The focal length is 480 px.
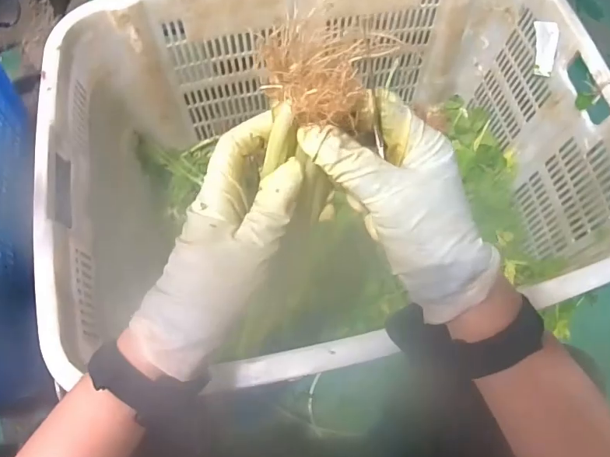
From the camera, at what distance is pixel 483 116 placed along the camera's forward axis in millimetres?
782

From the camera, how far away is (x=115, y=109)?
660mm

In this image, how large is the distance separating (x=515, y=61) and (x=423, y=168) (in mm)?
553

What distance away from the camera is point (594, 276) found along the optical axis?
0.41 meters

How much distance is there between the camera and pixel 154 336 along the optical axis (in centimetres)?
25.4

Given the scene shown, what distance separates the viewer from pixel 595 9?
1.04 metres

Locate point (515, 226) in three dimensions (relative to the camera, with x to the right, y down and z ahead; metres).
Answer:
(0.356, -0.002, 0.758)

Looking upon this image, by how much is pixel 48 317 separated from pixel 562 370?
417 millimetres

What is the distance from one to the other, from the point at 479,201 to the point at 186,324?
2.149 feet

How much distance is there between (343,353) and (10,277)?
55.1 cm

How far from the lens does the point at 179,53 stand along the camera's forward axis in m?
0.63

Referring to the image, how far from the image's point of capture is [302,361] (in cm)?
37.9

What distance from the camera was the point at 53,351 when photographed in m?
0.38

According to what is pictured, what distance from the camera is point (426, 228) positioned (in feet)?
0.78

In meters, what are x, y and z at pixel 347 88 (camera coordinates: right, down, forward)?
(0.020, -0.065, 0.217)

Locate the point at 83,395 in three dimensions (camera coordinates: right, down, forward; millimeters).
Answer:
(-127, 95, 241)
